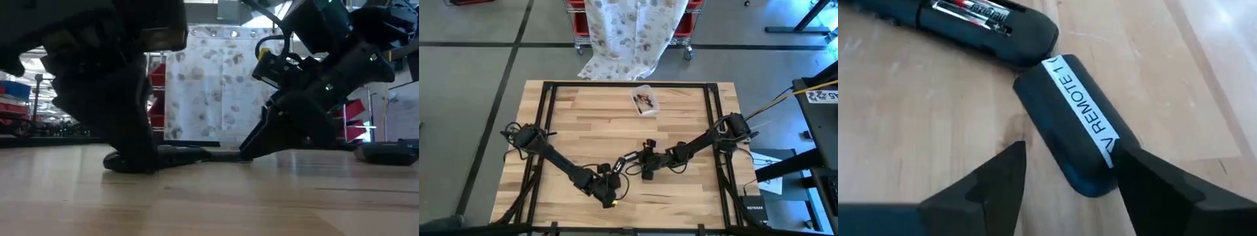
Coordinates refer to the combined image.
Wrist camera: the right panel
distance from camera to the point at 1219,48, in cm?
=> 16.0cm, roughly.
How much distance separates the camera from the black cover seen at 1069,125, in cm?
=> It's 10.7cm away.
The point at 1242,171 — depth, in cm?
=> Maybe 12.2cm.
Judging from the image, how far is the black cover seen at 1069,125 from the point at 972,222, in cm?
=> Roughly 6.6cm.
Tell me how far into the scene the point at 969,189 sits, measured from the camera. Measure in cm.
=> 6.3cm, roughly.
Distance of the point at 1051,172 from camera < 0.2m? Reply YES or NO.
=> YES.
